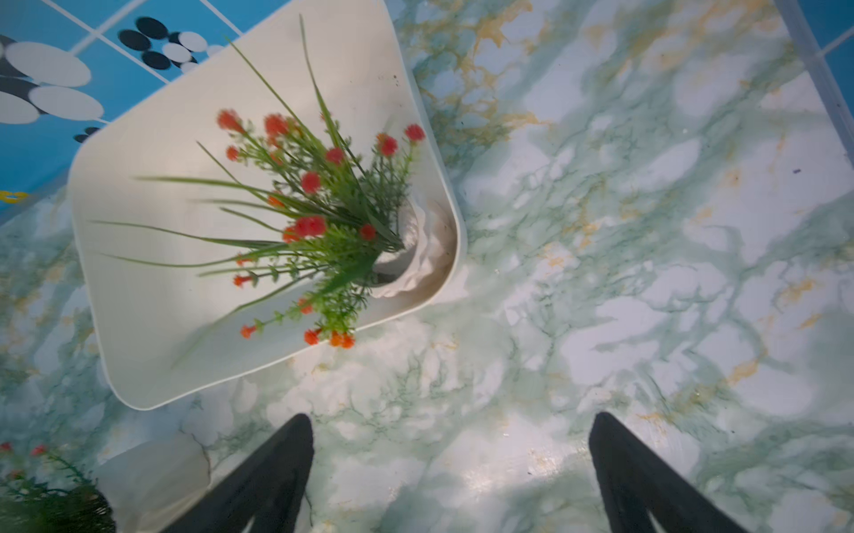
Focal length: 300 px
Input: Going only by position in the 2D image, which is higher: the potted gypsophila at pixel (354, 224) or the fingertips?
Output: the potted gypsophila at pixel (354, 224)
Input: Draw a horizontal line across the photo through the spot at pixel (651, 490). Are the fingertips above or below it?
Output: above
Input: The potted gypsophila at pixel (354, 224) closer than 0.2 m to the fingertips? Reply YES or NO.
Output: YES
